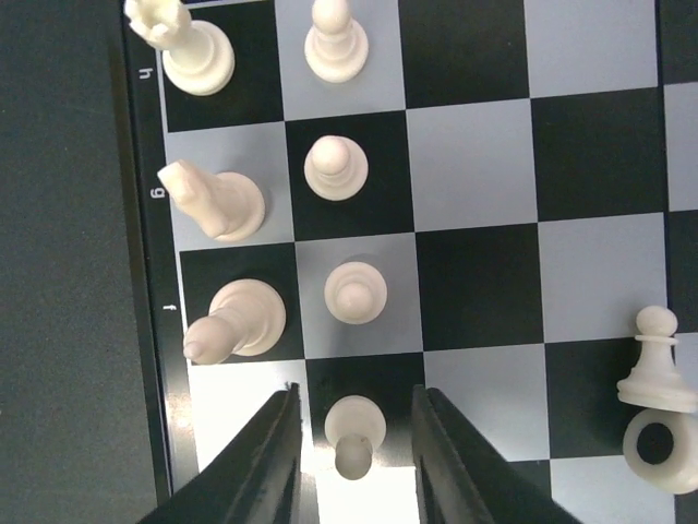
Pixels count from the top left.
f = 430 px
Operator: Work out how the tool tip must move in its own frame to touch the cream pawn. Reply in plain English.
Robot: 0.1 inches to the left, 0.3 inches down and 0.0 inches back, gripper frame.
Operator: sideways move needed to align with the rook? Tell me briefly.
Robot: Probably 1.5 inches to the left.
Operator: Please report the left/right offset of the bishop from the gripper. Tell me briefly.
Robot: 1.0 inches to the left or so.
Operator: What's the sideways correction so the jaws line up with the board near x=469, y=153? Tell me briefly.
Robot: Looks like 1.1 inches to the right.
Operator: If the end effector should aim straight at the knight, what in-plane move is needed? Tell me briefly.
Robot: I'd say 1.2 inches to the left and 1.8 inches up.
